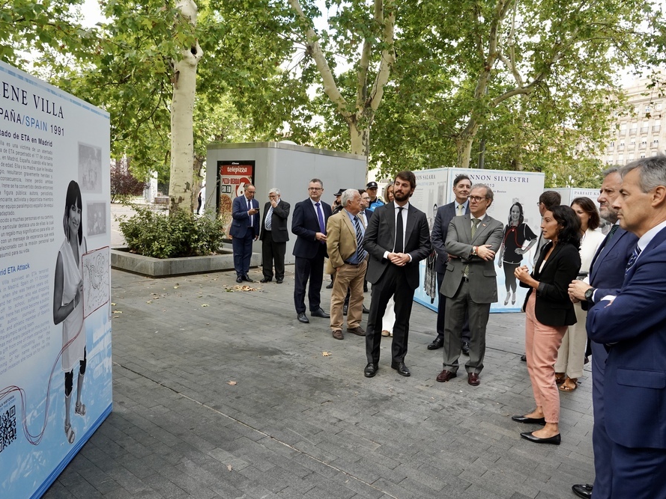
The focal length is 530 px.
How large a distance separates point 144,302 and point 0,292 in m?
6.27

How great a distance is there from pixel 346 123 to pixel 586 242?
13385mm

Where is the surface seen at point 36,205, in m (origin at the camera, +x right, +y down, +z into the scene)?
(-1.57, -0.23, 2.84)

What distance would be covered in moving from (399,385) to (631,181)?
343cm

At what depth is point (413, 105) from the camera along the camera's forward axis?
731 inches

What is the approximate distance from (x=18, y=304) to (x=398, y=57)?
15.7 metres

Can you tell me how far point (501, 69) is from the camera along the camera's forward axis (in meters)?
21.9

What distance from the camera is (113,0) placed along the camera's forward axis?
9.98 meters

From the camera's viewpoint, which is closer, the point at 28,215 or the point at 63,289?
the point at 28,215

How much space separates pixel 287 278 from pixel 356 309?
459 cm

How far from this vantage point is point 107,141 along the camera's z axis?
3921mm

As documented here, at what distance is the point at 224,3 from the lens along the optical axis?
15239 millimetres

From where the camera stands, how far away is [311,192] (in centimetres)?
828

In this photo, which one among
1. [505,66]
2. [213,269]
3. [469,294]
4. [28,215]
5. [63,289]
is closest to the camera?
[28,215]

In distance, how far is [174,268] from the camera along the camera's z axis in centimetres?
1126

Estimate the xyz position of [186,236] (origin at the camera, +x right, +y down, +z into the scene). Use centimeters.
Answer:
(-331, -29, 1212)

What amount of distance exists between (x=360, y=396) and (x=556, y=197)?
106 inches

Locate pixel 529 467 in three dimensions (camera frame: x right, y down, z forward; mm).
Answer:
(1366, 1516, 3706)

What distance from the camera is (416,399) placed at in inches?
192

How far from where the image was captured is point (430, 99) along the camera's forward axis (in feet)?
67.5

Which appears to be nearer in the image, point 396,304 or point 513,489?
point 513,489

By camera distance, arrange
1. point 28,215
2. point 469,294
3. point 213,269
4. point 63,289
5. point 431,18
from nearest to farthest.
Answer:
point 28,215, point 63,289, point 469,294, point 213,269, point 431,18

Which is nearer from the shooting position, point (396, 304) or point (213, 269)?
point (396, 304)
